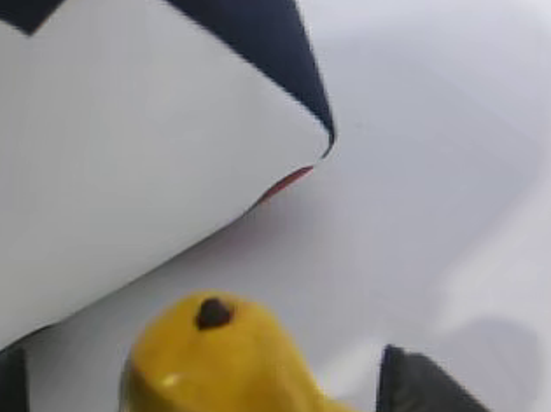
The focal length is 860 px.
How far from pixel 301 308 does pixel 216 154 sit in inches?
2.04

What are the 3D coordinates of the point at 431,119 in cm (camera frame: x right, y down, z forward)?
(5.2, -2.9, 29.6)

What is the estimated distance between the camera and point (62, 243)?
0.212 m

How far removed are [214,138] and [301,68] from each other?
0.034 meters

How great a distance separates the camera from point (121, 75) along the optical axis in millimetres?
191

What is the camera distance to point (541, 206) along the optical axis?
255 mm

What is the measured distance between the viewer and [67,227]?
0.209 metres

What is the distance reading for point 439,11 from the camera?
343 millimetres

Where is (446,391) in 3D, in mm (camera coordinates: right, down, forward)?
(20, 22, 104)

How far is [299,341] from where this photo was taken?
0.238 m

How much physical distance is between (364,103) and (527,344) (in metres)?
0.118

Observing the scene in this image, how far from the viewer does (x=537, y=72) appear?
30.0 cm

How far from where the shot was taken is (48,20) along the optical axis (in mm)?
169

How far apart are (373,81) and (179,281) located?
110mm

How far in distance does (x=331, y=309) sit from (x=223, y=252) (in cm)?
4.5

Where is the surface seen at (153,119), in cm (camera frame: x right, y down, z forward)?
(-3.0, -2.1, 20.6)

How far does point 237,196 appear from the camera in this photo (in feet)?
0.825

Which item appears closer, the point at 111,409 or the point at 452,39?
the point at 111,409

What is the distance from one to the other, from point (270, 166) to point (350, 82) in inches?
3.24
